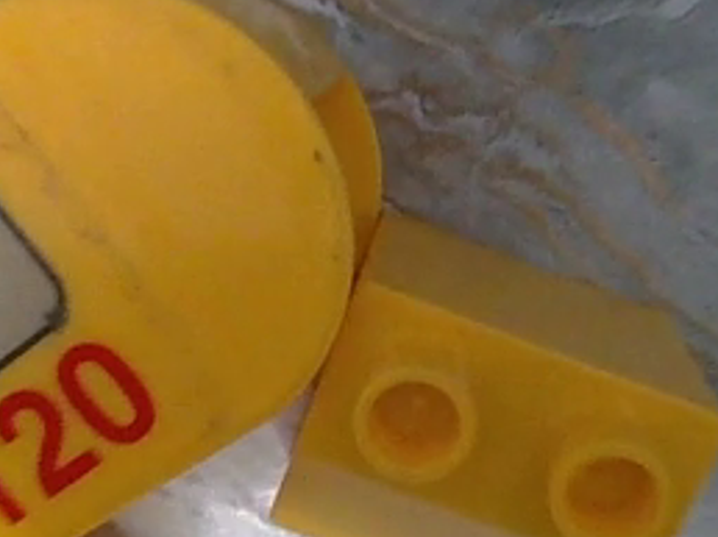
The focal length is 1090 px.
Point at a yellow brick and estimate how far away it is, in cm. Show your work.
Location: (510, 438)
Opposite edges: (328, 364), (692, 501)
Apparent size = sqrt((692 - 328)**2 + (501 - 364)**2) = 389 px
Real size ~ 3.1 cm
Distance from the camera = focal length * real size / apparent size = 1090 * 3.1 / 389 = 8.7 cm
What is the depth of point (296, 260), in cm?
8.1
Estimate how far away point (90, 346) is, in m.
0.09
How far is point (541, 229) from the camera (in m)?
0.11
